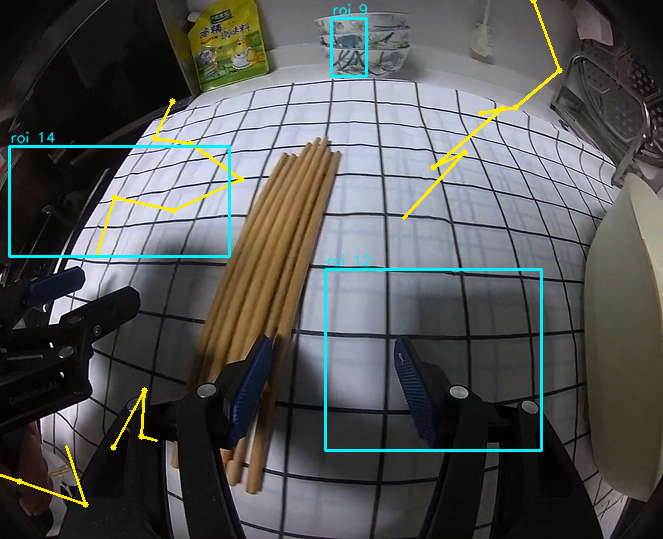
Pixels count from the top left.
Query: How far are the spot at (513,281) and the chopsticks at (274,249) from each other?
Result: ~0.154 m
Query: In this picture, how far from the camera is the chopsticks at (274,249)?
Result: ~0.149 m
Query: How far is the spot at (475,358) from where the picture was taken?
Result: ~0.119 m
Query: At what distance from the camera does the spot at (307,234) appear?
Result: ~0.153 m
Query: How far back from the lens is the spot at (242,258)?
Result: ~0.149 m
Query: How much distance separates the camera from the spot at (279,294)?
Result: ~0.138 m
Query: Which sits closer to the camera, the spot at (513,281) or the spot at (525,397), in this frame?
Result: The spot at (525,397)
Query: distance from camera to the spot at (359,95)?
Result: ~0.218 m
